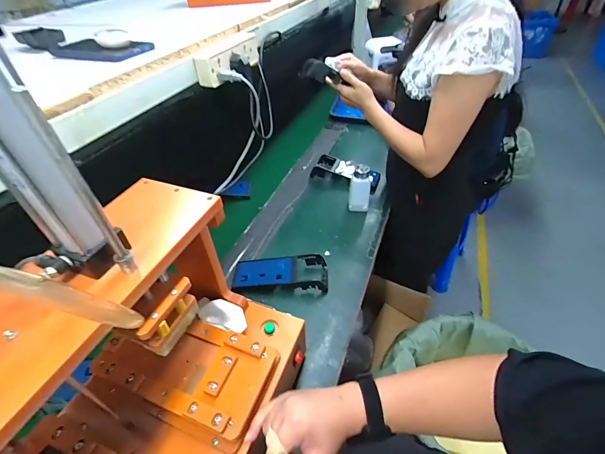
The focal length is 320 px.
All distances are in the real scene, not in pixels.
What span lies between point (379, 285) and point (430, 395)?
0.774 metres

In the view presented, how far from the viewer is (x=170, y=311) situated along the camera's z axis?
1.105ft

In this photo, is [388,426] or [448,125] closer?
[388,426]

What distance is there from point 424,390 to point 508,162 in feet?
3.534

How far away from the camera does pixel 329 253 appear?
790 mm

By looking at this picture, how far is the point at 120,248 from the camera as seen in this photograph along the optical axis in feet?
0.942

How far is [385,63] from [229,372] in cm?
145.3

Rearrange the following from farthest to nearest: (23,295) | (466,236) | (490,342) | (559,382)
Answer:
(466,236)
(490,342)
(559,382)
(23,295)

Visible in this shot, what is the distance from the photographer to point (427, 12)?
0.702m

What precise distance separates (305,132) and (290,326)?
1.218 metres

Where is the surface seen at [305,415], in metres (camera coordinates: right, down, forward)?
(0.004, 0.223, 0.376)

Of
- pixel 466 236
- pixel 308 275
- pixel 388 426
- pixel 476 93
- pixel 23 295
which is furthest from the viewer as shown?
pixel 466 236

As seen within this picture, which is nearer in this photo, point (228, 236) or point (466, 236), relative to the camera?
point (228, 236)

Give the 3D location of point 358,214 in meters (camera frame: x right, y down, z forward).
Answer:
(0.158, -0.034, 0.901)

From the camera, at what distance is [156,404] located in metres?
0.411

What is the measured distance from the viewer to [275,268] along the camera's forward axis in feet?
2.380

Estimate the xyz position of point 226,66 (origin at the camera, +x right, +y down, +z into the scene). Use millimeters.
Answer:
(-137, -290, 574)

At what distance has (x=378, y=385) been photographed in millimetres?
418

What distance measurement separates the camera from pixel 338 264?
76.9cm

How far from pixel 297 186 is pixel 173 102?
3.385ft

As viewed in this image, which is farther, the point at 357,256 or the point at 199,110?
the point at 199,110

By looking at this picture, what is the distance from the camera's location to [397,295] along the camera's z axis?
3.792 feet

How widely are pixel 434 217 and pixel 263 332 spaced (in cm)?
79.8
